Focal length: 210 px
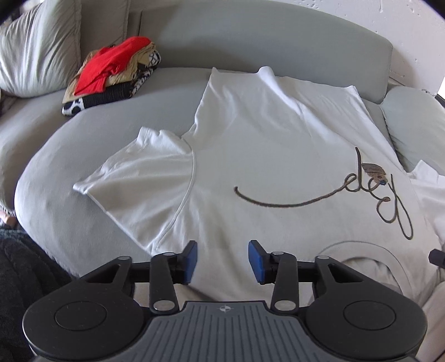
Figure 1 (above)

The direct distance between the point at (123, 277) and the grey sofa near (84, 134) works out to 384 millimetres.
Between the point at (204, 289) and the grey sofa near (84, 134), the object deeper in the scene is the grey sofa near (84, 134).
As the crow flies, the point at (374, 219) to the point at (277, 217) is 135 millimetres.
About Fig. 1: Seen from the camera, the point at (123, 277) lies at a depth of 73 millimetres.
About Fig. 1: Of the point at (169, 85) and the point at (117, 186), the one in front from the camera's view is the point at (117, 186).
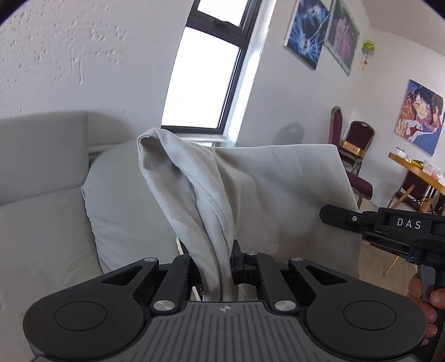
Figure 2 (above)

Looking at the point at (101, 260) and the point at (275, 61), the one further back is the point at (275, 61).
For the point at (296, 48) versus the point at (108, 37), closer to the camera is the point at (108, 37).
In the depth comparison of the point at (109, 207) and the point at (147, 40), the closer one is the point at (109, 207).
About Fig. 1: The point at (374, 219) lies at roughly 213 millimetres from the camera.
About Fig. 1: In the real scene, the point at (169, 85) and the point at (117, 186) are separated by 359 millimetres, point to point.
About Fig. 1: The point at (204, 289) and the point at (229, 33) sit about 657 millimetres from each other.
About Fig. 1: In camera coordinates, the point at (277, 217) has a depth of 214 millimetres.
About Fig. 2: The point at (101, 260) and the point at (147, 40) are 795 millimetres apart.
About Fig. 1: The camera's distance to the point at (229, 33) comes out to 487 millimetres.
